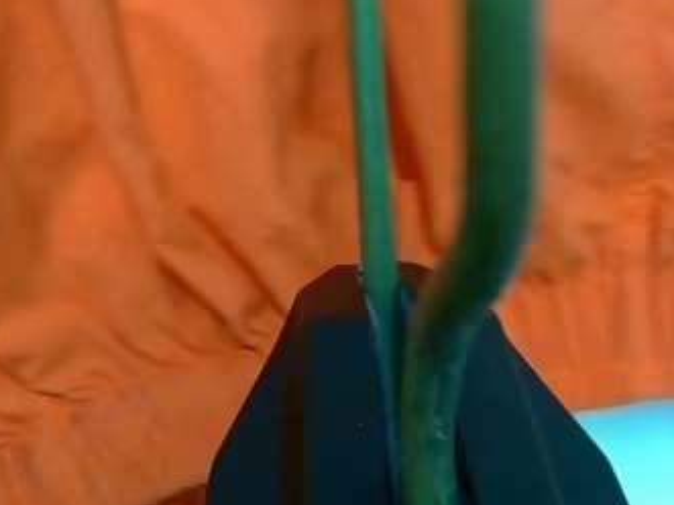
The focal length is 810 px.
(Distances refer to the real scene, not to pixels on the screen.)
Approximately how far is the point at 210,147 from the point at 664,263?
0.080 metres

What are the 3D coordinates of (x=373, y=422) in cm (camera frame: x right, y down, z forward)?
(0.3, 1.4, 6.7)

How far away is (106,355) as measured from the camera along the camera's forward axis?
0.129 m

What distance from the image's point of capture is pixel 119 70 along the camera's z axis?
127 mm

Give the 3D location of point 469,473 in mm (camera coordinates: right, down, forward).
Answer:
(10, 17, 64)

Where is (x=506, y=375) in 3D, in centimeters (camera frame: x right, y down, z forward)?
(1.5, 1.1, 7.2)

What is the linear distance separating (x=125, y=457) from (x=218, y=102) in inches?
2.24

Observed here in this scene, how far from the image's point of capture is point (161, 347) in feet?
0.423

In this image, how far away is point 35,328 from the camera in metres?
0.128

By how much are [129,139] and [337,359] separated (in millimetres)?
69

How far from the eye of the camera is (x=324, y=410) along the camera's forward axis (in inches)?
2.69

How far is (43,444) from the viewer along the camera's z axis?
12.6 centimetres

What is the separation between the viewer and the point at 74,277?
5.09 inches

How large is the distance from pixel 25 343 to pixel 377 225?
60mm

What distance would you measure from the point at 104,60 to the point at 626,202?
0.090 m

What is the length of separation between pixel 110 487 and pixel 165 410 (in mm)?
14

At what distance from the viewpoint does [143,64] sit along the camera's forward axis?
0.419 feet

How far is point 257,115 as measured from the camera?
0.404 ft
